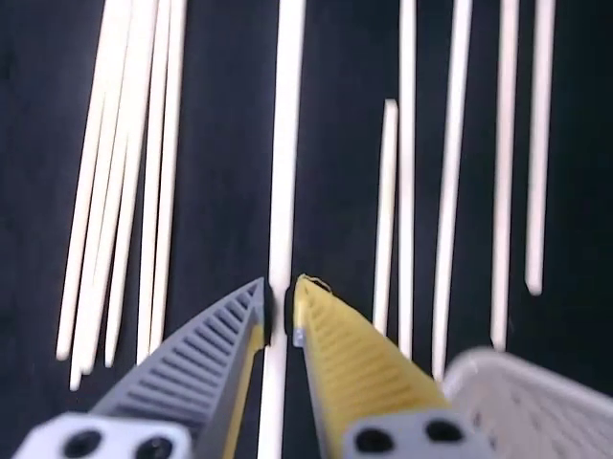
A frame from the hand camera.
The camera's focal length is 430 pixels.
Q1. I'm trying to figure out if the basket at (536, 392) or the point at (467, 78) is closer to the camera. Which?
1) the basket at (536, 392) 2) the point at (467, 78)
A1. 2

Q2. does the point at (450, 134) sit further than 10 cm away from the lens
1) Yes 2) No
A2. 1

